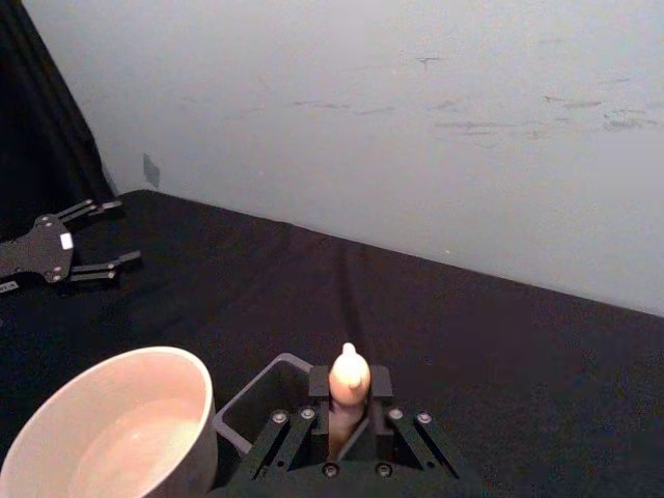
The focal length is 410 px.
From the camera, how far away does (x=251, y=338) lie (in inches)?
16.23

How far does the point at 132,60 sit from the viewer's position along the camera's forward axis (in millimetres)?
653

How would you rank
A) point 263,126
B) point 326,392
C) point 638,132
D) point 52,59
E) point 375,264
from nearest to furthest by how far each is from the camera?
point 326,392 < point 638,132 < point 375,264 < point 263,126 < point 52,59

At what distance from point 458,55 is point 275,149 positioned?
27.8 centimetres

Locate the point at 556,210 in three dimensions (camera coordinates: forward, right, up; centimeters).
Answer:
(36.5, 20.4, 3.5)

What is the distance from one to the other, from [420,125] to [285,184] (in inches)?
9.14

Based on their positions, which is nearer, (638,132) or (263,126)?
(638,132)

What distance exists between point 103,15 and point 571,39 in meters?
0.67

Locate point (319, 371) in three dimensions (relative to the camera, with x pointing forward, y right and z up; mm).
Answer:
(152, -4, -46)

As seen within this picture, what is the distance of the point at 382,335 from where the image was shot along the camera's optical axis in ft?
1.27

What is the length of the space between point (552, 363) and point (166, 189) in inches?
28.61

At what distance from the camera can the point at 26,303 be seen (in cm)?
54.8

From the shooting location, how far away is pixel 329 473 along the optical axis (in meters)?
0.10

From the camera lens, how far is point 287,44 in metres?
0.45

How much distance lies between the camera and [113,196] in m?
0.98

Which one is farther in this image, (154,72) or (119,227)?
(119,227)

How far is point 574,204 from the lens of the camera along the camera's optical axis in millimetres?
353

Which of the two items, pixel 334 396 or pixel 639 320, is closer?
pixel 334 396

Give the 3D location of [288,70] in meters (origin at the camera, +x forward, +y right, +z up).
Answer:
(0.471, -0.047, 0.207)

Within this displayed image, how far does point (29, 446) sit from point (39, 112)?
79.2cm

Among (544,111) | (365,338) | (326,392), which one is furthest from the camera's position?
(365,338)

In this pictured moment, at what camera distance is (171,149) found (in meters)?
0.72

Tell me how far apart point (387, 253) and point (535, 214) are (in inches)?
6.88
